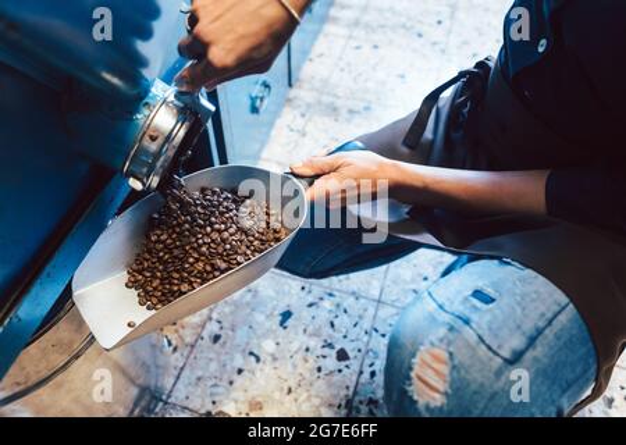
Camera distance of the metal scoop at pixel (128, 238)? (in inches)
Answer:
~33.2 inches.
